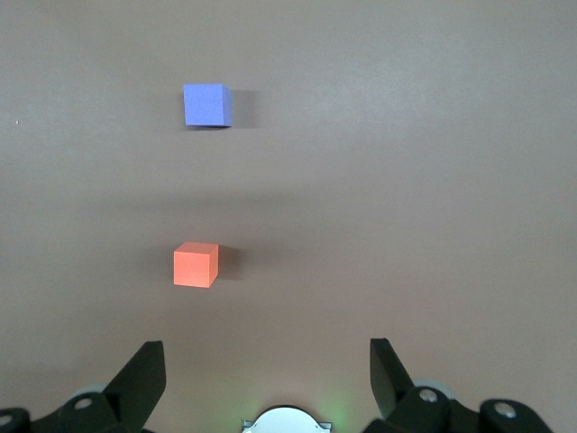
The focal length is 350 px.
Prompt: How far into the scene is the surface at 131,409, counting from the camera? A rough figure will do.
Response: 12cm

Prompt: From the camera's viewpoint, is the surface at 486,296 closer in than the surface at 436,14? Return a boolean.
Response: false

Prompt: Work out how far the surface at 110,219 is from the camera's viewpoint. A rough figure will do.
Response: 64cm

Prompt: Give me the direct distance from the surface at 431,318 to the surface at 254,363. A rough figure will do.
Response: 35cm

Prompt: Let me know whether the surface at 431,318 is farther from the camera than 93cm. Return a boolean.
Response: false

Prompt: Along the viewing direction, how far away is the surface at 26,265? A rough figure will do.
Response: 67cm

